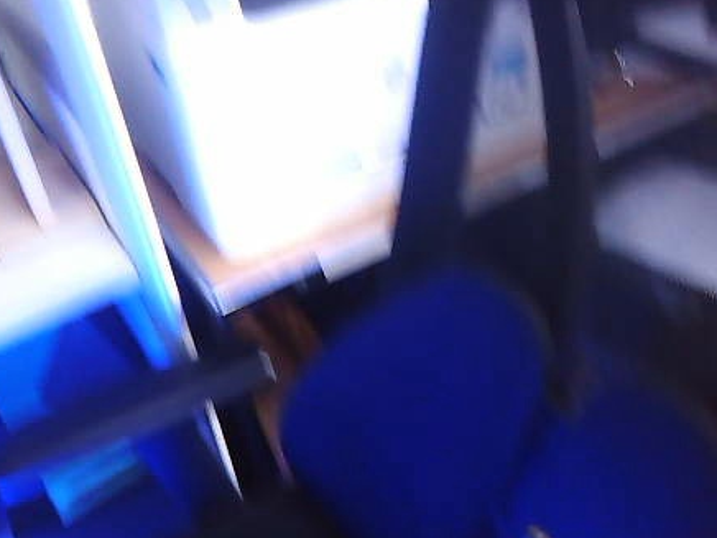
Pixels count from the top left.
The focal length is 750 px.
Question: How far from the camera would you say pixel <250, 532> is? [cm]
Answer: Looks like 73.2 centimeters.

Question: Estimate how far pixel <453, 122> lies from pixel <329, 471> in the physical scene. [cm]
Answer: About 31.3 centimeters.

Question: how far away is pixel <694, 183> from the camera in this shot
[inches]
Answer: Estimated at 41.0 inches.

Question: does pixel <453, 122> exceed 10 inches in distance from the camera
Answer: Yes

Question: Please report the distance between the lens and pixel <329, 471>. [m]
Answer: Depth: 0.653 meters.

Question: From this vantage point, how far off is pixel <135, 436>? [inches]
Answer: Roughly 25.7 inches.

